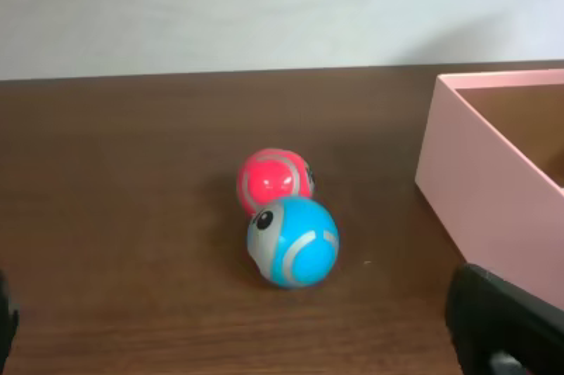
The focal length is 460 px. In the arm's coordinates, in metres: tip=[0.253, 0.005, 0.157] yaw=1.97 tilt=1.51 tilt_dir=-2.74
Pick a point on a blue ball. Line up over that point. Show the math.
Blue ball: at (294, 235)
Where the gripper would land: below the picture
Offset right in the picture: about 0.033 m
Offset up in the picture: about 0.141 m
Picture right, in the arm's axes = (cos(yaw), sin(yaw)) = (cos(1.97), sin(1.97)) = (-0.389, 0.921)
Picture up, in the arm's axes = (-sin(yaw), cos(yaw)) = (-0.921, -0.389)
Move = offset right * picture right + offset up * picture up = 0.033 * (-0.389, 0.921) + 0.141 * (-0.921, -0.389) = (-0.143, -0.024) m
New position = tip + move = (0.253, 0.005) + (-0.143, -0.024) = (0.110, -0.019) m
Distance to move = sqrt((-0.143)^2 + (-0.024)^2) = 0.145 m
Lined up before moving (within 0.02 m)? 0.145 >= 0.02, so no
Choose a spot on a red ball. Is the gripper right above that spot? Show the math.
Red ball: at (276, 177)
Where the gripper would land: below the picture
Offset right in the picture: about 0.027 m
Offset up in the picture: about 0.202 m
Picture right, in the arm's axes = (cos(yaw), sin(yaw)) = (cos(1.97), sin(1.97)) = (-0.389, 0.921)
Picture up, in the arm's axes = (-sin(yaw), cos(yaw)) = (-0.921, -0.389)
Move = offset right * picture right + offset up * picture up = 0.027 * (-0.389, 0.921) + 0.202 * (-0.921, -0.389) = (-0.197, -0.054) m
New position = tip + move = (0.253, 0.005) + (-0.197, -0.054) = (0.056, -0.049) m
Distance to move = sqrt((-0.197)^2 + (-0.054)^2) = 0.204 m
Lined up (within 0.02 m)? 0.204 >= 0.02, so no
